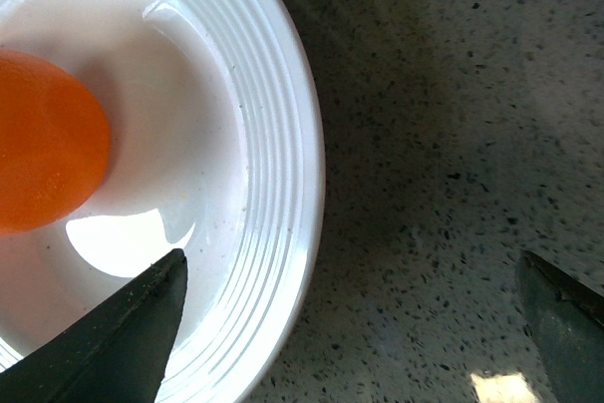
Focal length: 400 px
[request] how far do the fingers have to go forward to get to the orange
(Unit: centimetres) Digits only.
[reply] 6
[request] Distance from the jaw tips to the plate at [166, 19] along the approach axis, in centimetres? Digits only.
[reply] 9
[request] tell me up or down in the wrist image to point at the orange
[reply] up
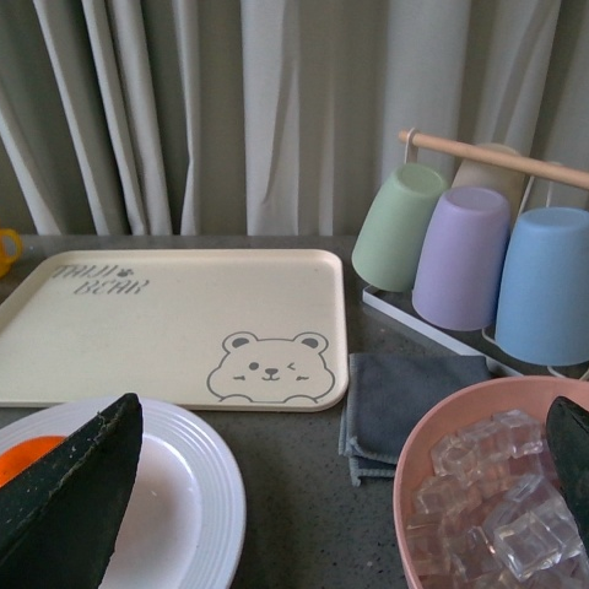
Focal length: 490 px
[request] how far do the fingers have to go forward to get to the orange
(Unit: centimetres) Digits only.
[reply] 13
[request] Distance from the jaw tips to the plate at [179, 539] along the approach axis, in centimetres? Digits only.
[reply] 12
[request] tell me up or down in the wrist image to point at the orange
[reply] down
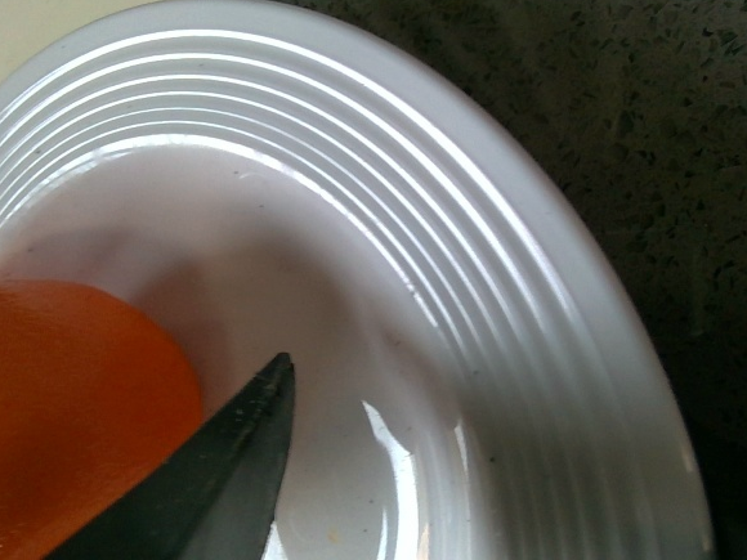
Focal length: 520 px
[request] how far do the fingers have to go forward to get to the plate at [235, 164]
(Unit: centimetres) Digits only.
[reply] 3
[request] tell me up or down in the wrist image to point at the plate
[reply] up
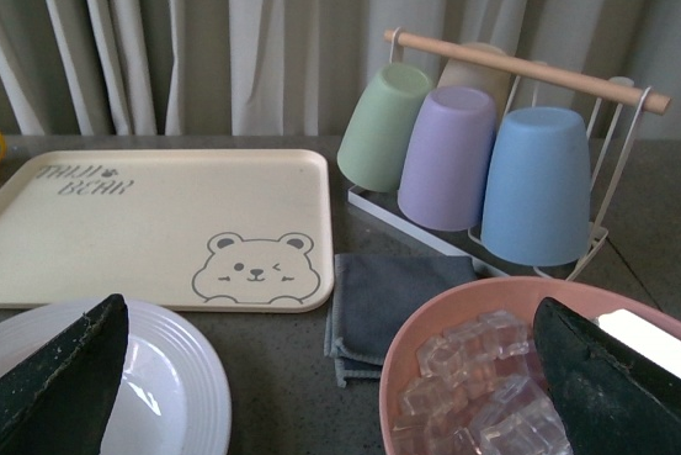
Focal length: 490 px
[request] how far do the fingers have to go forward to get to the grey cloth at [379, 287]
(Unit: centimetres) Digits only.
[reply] 24
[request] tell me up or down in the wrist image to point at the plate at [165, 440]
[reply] down
